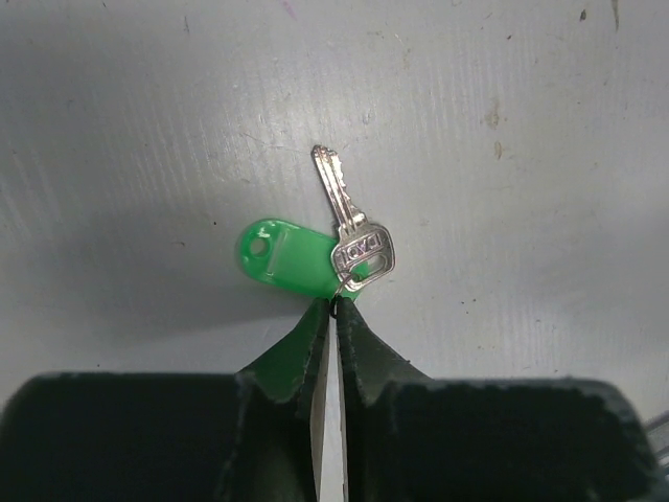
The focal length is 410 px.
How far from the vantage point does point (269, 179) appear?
0.438 ft

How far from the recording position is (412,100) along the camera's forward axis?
0.469 ft

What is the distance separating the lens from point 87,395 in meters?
0.033

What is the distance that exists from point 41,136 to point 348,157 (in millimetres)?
90

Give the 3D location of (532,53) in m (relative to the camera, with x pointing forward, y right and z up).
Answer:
(0.154, 0.075, 0.076)

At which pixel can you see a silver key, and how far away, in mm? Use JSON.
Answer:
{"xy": [351, 225], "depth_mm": 147}

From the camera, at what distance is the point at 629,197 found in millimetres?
192

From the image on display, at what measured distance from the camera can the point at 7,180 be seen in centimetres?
11.0

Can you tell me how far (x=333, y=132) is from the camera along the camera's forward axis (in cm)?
13.7

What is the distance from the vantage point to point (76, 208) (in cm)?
11.7

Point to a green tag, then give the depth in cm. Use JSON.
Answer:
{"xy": [278, 253], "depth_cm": 13.9}

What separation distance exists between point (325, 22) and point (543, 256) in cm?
13.4

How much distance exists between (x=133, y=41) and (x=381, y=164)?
0.084 meters

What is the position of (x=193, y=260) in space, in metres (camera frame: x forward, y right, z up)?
(0.133, -0.046, -0.002)

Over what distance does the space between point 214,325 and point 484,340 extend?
119 mm

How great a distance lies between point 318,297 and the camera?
15.0cm

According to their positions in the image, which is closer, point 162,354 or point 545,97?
point 162,354

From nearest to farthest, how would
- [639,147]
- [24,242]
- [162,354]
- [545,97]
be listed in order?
1. [24,242]
2. [162,354]
3. [545,97]
4. [639,147]

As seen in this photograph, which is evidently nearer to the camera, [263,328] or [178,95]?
[178,95]
